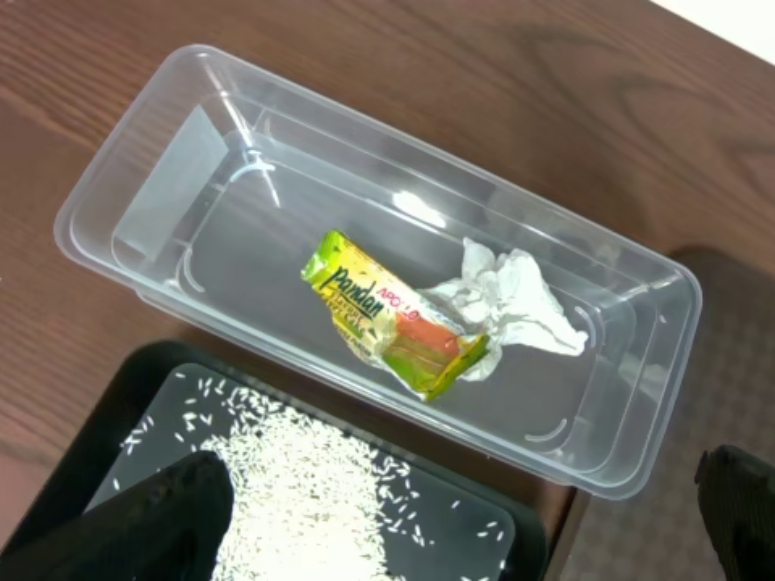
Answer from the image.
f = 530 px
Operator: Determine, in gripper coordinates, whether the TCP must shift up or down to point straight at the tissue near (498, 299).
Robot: down
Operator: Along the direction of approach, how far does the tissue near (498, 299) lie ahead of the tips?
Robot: 23.2 centimetres
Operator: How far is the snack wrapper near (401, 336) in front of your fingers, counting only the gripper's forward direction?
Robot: 21.8 centimetres
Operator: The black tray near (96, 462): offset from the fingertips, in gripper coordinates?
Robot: left 21.6 centimetres, down 15.4 centimetres, forward 16.0 centimetres
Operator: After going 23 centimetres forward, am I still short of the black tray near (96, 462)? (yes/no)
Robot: no
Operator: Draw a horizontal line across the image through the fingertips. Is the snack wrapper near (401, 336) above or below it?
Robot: above
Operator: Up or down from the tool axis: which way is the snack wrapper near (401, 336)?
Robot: down
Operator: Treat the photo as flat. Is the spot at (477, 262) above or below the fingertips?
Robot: above
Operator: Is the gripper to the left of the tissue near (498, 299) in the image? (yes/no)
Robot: yes
